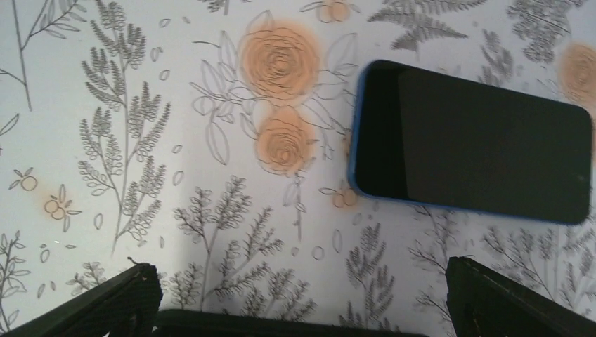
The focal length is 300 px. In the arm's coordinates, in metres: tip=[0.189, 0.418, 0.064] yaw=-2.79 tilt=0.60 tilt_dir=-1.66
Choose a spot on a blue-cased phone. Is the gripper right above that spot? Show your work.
Blue-cased phone: at (470, 144)
Going straight down, the gripper lands at: (278, 252)
Gap right in the image ≈ 0.102 m
Gap up in the image ≈ 0.053 m
Image right, in the arm's axes = (cos(yaw), sin(yaw)) = (cos(-2.79), sin(-2.79)) = (-0.939, -0.344)
Image up, in the arm's axes = (-sin(yaw), cos(yaw)) = (0.344, -0.939)
Move = gap right · image right + gap up · image up = 0.102 · (-0.939, -0.344) + 0.053 · (0.344, -0.939) = (-0.078, -0.085) m
Goal = tip + move = (0.189, 0.418) + (-0.078, -0.085) = (0.111, 0.333) m
Length of the move = √((-0.078)² + (-0.085)²) = 0.115 m
Lined up (within 0.02 m)? 0.115 ≥ 0.02, so no
